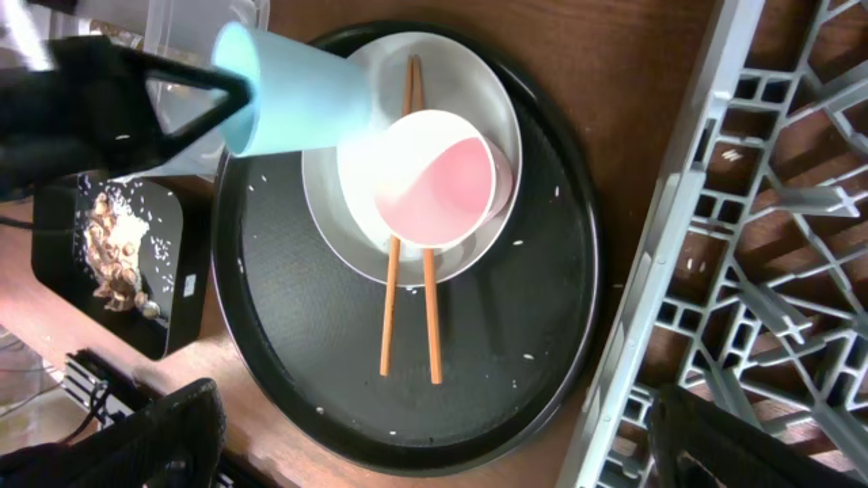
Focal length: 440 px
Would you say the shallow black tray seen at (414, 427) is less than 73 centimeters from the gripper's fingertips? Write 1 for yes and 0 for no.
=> 1
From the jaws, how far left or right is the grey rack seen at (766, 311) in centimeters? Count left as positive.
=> -17
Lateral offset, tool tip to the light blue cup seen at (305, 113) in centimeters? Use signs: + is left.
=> 8
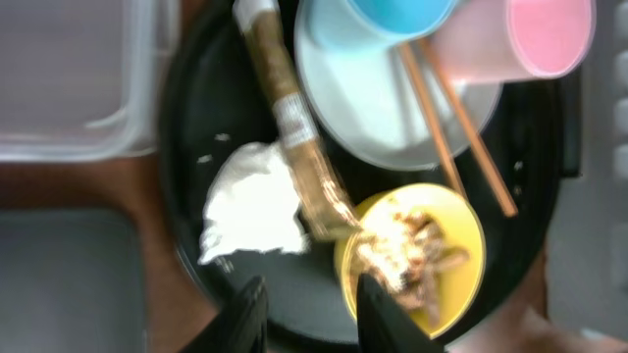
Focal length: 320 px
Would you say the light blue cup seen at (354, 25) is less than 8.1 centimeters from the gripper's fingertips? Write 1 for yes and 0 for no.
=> 0
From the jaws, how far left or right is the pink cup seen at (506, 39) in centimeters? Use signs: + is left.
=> -12
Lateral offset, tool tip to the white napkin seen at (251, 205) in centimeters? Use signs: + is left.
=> 4
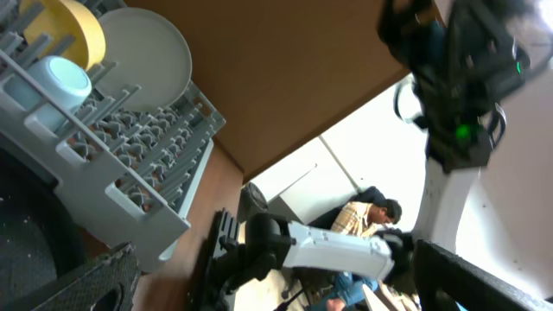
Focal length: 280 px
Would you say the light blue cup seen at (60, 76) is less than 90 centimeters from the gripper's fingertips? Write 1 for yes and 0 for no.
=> 1
